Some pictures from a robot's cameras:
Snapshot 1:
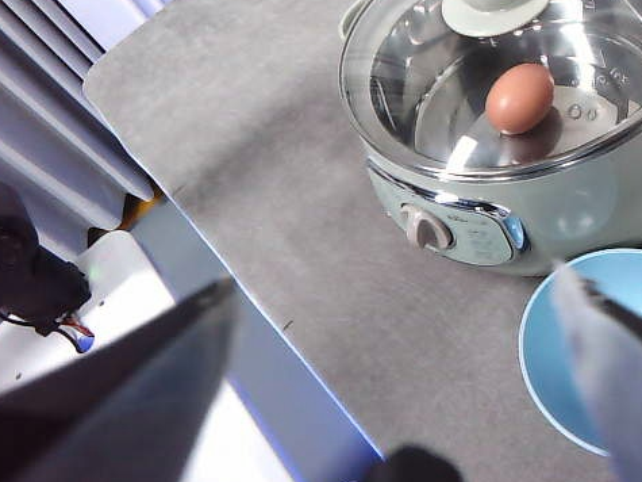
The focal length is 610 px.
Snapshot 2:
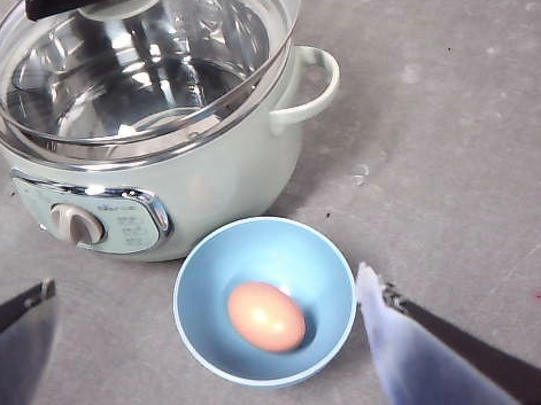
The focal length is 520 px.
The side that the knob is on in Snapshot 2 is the left.
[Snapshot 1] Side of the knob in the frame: right.
